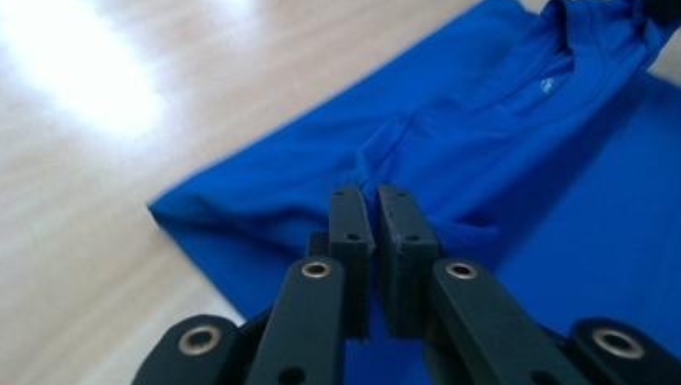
1. Distance of the spot at (316, 125) from the lens?
A: 22.4 cm
B: 6.8 cm
C: 12.3 cm
A
2. Please report the distance between the lens and the spot at (112, 131).
A: 21.5 cm
B: 36.5 cm
A
3. which one closer to camera, the spot at (5, 246) or the spot at (238, 110)?
A: the spot at (238, 110)
B: the spot at (5, 246)
B
4. Depth to the spot at (428, 271), please.
A: 7.9 cm
B: 4.0 cm
A
5. Is the spot at (262, 212) nearer to the camera than the spot at (419, 64), or the other way round?
A: the spot at (419, 64)
B: the spot at (262, 212)
B
6. What is the true 3D distance from the spot at (316, 125) to the spot at (5, 246)?
A: 35.4 cm
B: 16.9 cm
B
7. Estimate the true distance between the spot at (238, 110) and the spot at (262, 212).
A: 4.8 cm
B: 16.8 cm
C: 8.9 cm
D: 2.5 cm
C
